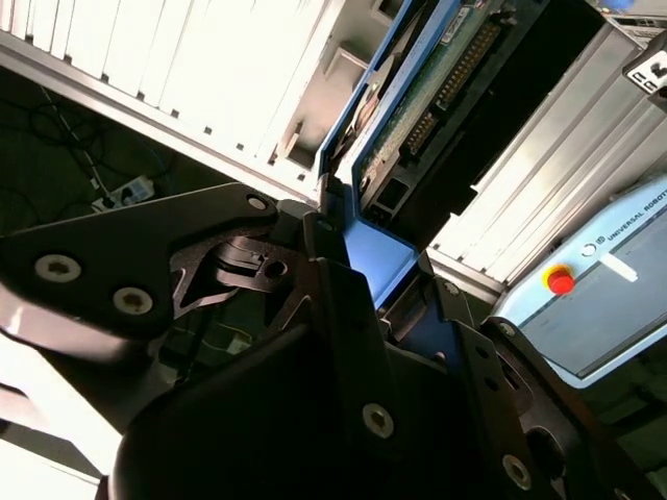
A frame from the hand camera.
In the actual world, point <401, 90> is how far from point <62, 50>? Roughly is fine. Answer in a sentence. A straight line from point <401, 90> to point <62, 50> would be 18 in long.
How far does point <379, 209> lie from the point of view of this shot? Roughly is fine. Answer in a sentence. Seen from the camera, point <379, 209> lies at a depth of 5 in.
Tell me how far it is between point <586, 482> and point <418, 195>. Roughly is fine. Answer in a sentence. The 3D distance between point <586, 482> and point <418, 195> comes to 3 in.
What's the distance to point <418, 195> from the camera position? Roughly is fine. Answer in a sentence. The camera is separated from point <418, 195> by 5 in.
